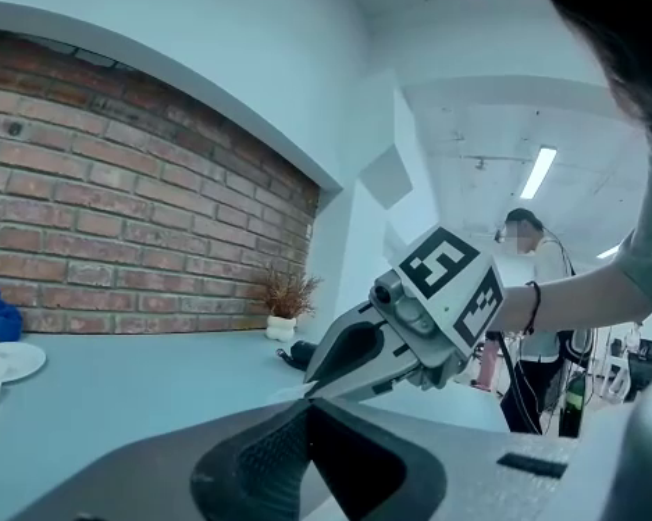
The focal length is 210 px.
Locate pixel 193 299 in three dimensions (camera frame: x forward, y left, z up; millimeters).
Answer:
(551, 396, -107)

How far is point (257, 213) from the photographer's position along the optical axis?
2.464 feet

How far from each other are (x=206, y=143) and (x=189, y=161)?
8.5 centimetres

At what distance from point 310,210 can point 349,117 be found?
53.1 centimetres

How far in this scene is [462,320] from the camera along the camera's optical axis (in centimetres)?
12.9

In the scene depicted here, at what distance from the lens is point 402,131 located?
3.249 ft

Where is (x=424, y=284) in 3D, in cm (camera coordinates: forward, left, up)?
(15.5, -7.6, -1.7)

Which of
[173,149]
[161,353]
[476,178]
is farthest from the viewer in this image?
[476,178]

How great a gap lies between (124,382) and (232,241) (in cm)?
52.1

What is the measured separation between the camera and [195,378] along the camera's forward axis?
0.984 feet

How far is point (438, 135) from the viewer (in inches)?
93.72

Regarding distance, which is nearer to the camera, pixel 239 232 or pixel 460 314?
pixel 460 314

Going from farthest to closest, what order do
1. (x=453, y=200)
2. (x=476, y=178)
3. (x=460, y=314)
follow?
(x=453, y=200) > (x=476, y=178) > (x=460, y=314)

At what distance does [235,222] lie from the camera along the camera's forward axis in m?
0.67

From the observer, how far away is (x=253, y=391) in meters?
0.32

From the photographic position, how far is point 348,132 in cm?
99.6

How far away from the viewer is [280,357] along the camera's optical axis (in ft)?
1.68

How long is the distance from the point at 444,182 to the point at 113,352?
158.96 inches

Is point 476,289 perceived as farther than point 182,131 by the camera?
No

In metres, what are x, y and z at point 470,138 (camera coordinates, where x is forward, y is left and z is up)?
(2.235, -1.776, 1.557)

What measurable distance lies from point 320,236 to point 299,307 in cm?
40.8

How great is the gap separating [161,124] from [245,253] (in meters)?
0.48
